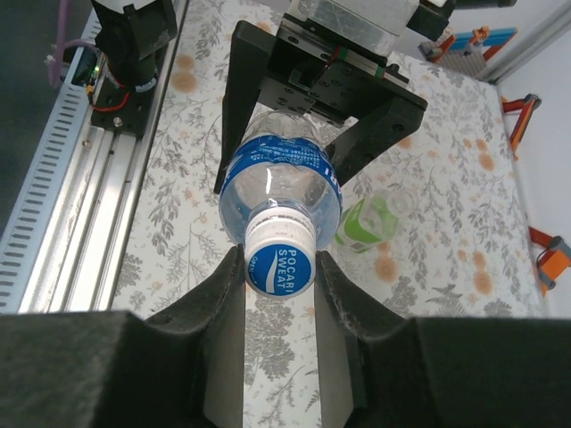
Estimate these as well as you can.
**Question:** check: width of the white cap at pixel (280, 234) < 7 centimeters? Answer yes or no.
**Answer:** yes

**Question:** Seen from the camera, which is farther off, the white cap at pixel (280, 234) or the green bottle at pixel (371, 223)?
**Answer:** the green bottle

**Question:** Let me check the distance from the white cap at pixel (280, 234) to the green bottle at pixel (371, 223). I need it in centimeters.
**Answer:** 33.3 centimeters

